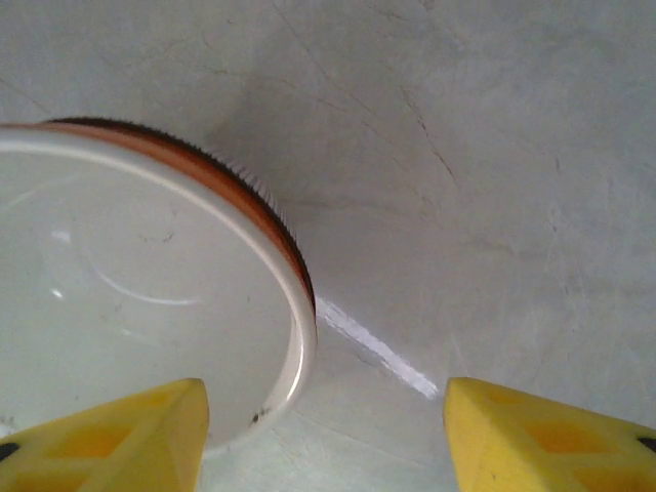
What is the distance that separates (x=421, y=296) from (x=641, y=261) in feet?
0.302

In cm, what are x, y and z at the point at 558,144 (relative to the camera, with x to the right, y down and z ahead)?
(8.8, -3.9, 14.9)

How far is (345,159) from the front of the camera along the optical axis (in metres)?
0.158

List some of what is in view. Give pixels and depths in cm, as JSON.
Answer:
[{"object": "round white ceramic bowl", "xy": [144, 287], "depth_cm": 15.4}]

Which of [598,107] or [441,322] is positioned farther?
[441,322]

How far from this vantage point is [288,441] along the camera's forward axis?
23.5cm

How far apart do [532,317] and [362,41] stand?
5.53 inches

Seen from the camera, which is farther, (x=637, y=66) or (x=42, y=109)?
(x=42, y=109)

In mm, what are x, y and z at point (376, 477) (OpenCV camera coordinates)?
(33, 141, 245)

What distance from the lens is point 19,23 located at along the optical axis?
0.143 m

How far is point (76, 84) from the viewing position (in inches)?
5.97

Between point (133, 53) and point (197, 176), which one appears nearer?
point (197, 176)

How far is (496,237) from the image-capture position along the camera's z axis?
0.168 meters

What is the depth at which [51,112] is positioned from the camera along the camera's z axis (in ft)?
0.515

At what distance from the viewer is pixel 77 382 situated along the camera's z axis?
0.469ft

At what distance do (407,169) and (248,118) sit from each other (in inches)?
2.53

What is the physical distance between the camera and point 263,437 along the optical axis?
0.770 ft

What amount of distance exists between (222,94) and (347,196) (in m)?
0.061
